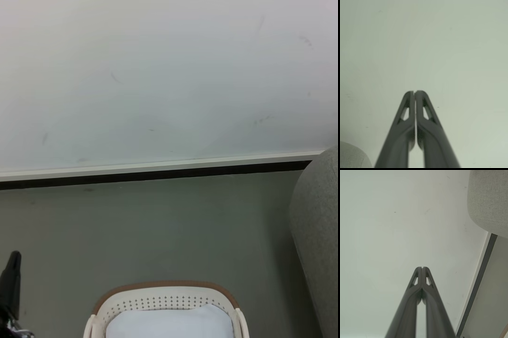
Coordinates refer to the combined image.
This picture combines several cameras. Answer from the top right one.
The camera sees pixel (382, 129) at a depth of 89 centimeters.
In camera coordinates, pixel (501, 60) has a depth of 69 centimeters.
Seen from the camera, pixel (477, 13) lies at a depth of 59 centimeters.
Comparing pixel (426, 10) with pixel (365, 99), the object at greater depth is pixel (365, 99).
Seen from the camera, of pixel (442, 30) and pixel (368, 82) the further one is pixel (368, 82).
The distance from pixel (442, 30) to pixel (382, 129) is 56 centimeters.
